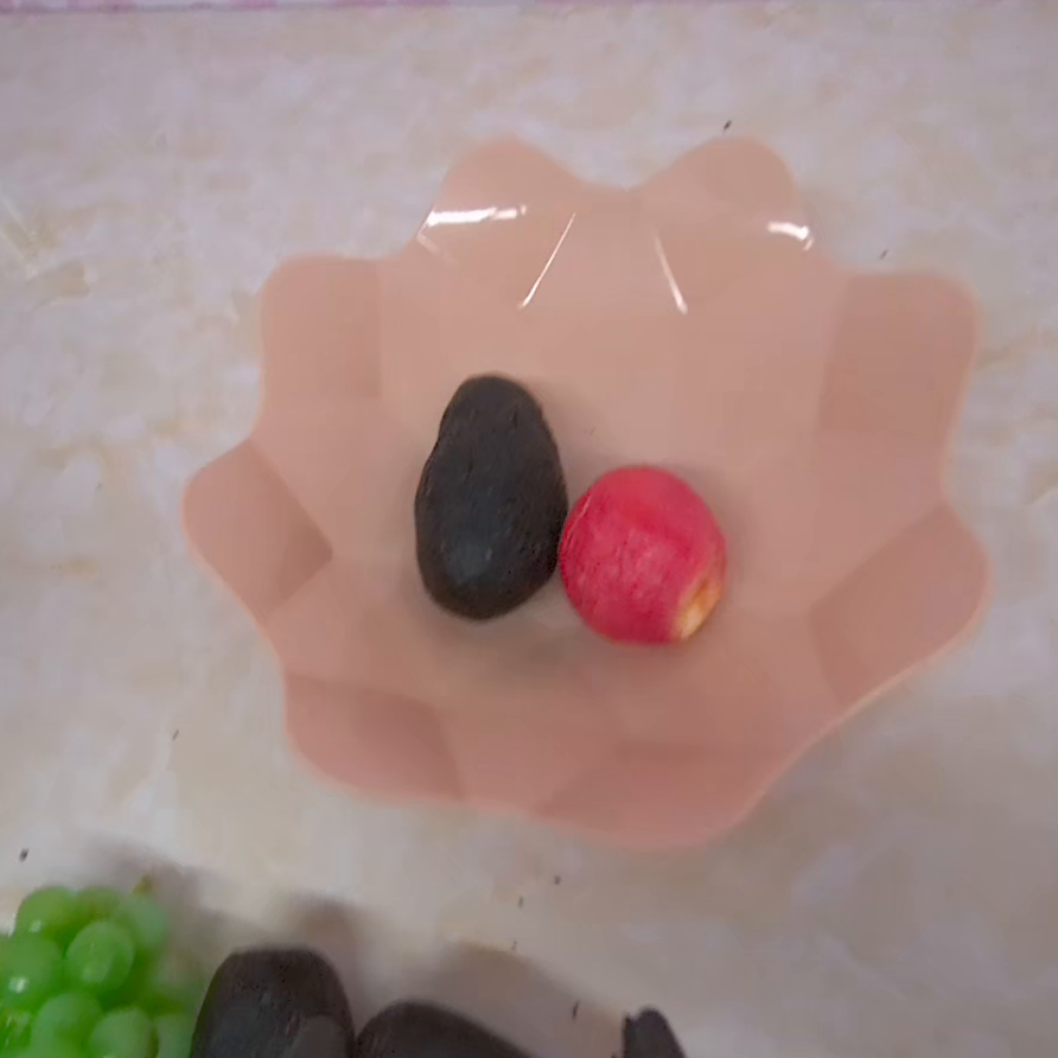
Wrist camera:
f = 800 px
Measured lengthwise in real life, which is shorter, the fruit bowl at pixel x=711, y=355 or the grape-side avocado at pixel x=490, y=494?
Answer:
grape-side avocado
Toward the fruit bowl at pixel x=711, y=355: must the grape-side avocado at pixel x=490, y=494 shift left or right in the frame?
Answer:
right
